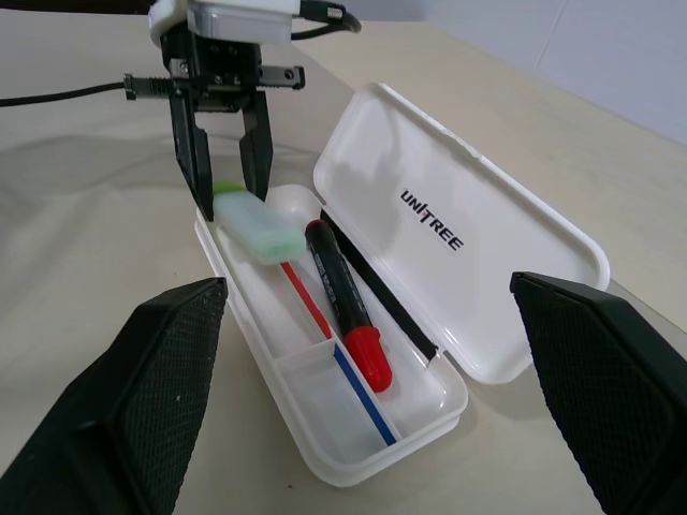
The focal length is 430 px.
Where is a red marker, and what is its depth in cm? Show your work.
Position in the image: (361, 335)
Edges: (334, 312), (360, 300)
Size in the image = sqrt((360 - 334)^2 + (312 - 300)^2) = 29 px
True size ≈ 1.7 cm
Depth = focal length * true size / size in the image = 430 * 1.7 / 29 = 25.2 cm
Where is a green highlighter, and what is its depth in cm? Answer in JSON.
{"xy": [273, 240], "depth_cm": 23.2}
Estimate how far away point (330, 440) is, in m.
0.20
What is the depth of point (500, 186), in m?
0.23
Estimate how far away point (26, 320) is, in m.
0.22
